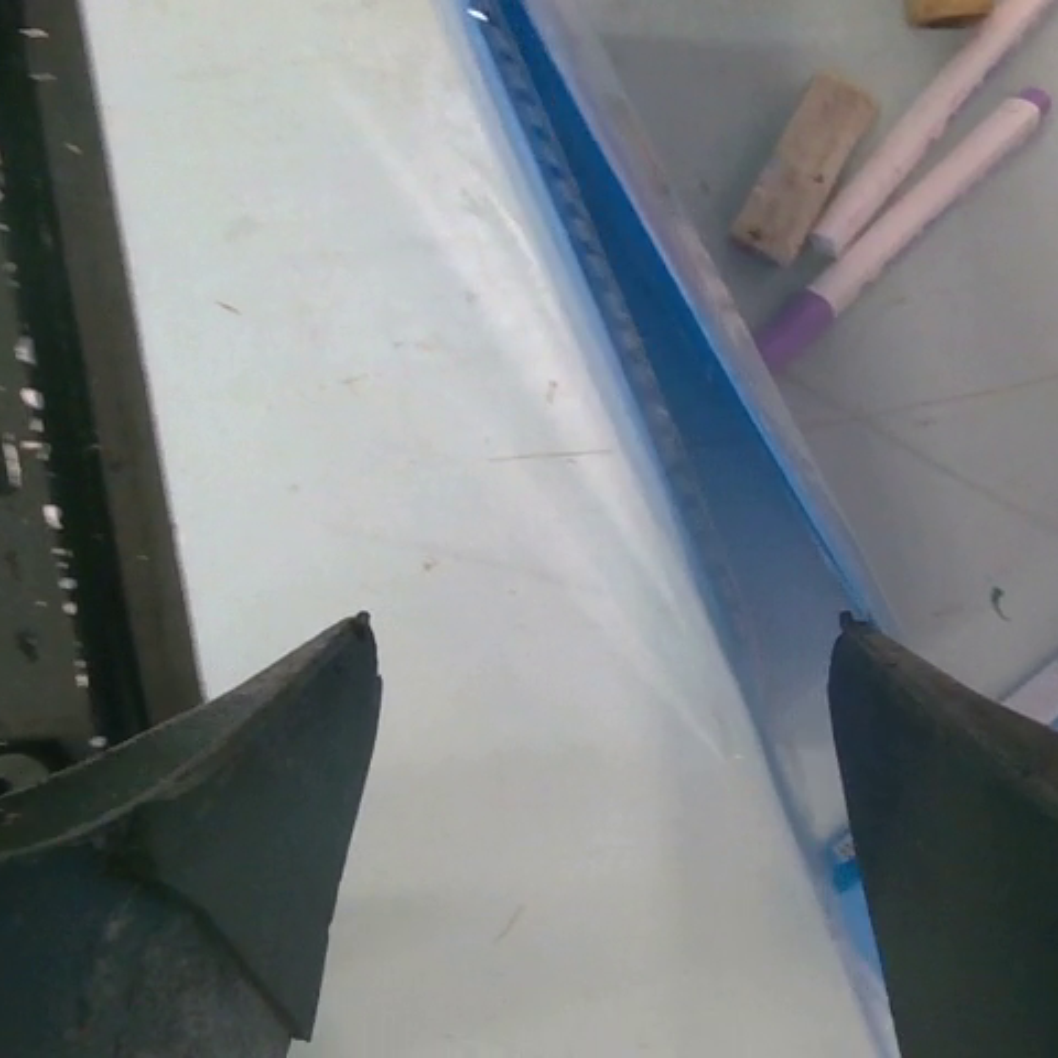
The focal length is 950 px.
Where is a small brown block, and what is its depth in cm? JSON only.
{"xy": [834, 115], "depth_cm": 27.4}
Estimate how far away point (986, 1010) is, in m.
0.09
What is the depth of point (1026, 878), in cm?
8.0
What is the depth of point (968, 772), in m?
0.09
